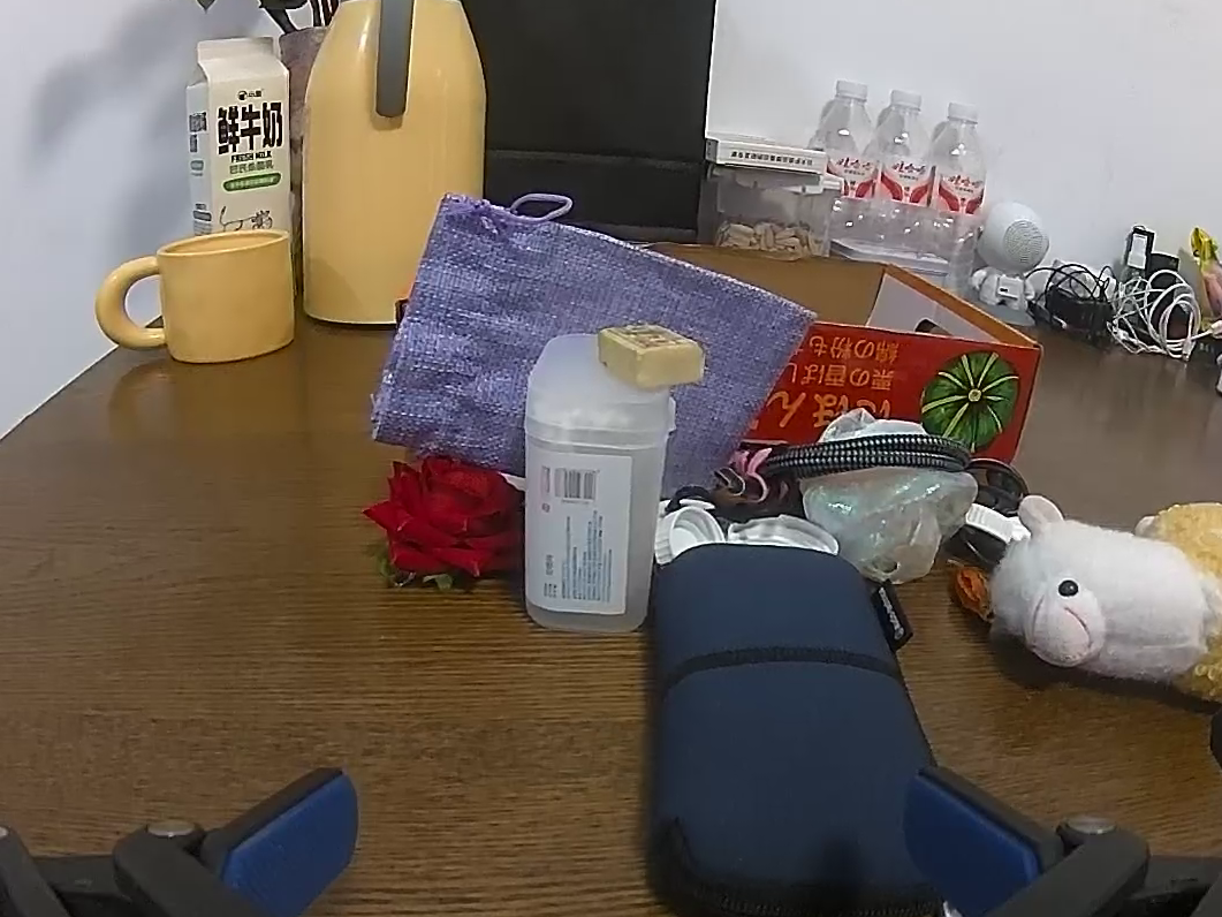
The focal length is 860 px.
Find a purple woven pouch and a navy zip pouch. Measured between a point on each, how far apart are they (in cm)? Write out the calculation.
Purple woven pouch: pixel (499, 285), depth ≈ 26.9 cm
Navy zip pouch: pixel (787, 742), depth ≈ 19.8 cm
Gap in the image plane ≈ 15.6 cm
Depth gap = 26.9 − 19.8 = 7.1 cm
Distance = √(gap in the image plane² + depth gap²) = √(15.6² + 7.1²) = 17.1 cm
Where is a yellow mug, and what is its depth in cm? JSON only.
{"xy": [224, 295], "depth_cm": 49.4}
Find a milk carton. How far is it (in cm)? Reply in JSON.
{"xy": [236, 92], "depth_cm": 55.9}
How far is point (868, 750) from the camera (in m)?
0.20
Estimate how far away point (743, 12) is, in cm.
72.2
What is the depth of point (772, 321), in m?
0.30
